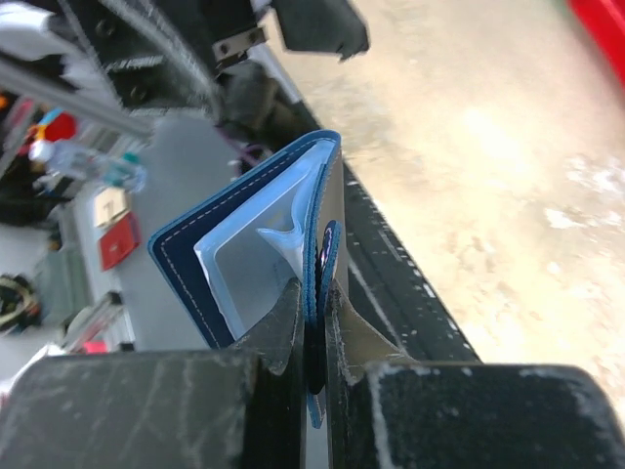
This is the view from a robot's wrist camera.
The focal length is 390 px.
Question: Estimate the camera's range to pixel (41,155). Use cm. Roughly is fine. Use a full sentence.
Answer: Measured from the camera, pixel (41,155) is 61 centimeters away.

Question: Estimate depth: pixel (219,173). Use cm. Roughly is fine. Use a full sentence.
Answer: Pixel (219,173) appears at a camera distance of 64 centimeters.

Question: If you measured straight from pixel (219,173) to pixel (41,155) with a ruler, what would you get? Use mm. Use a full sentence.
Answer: The actual distance between pixel (219,173) and pixel (41,155) is close to 282 millimeters.

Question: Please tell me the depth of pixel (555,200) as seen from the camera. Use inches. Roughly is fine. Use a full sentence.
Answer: The estimated depth of pixel (555,200) from the camera is 15 inches.

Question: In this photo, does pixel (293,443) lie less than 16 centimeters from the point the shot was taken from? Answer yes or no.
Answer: Yes

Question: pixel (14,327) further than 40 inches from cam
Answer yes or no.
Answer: Yes

